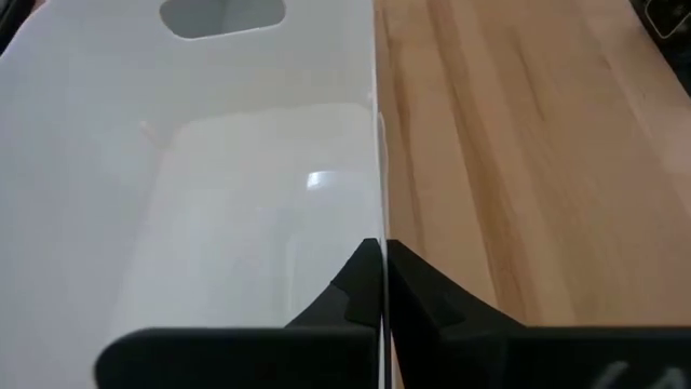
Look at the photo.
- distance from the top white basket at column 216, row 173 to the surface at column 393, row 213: 14.3 cm.
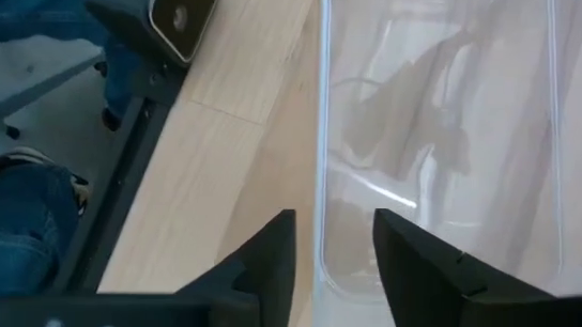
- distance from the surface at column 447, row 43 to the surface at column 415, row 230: 12.0 cm.
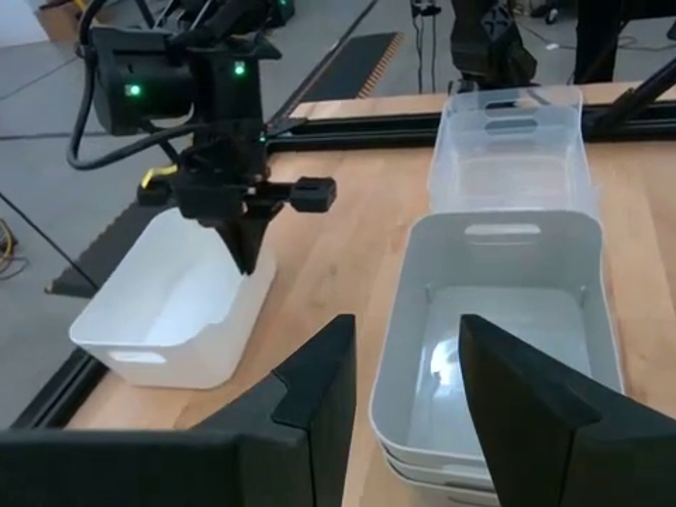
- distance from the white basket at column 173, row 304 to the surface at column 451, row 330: 32.6 cm.
